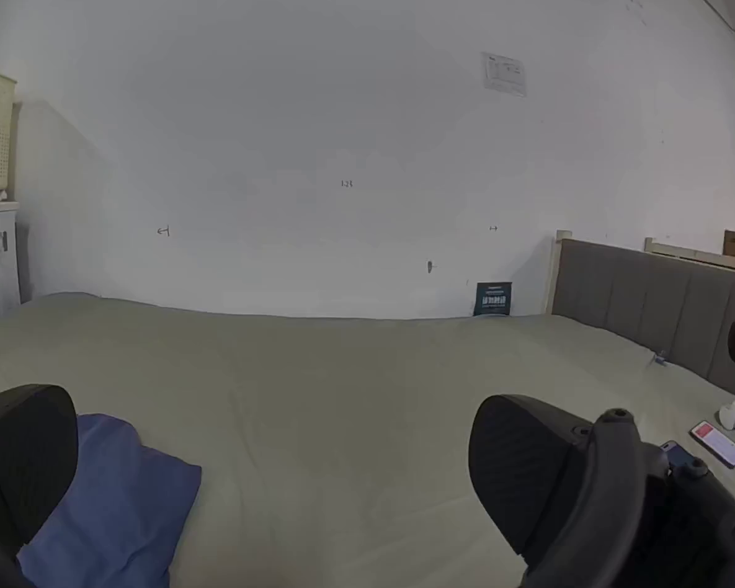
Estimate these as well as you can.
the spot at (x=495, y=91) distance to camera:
114.9 cm
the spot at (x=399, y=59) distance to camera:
104.2 cm
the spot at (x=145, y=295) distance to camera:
109.4 cm
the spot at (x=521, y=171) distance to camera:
125.9 cm
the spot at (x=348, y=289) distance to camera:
123.8 cm
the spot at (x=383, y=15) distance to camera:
98.1 cm
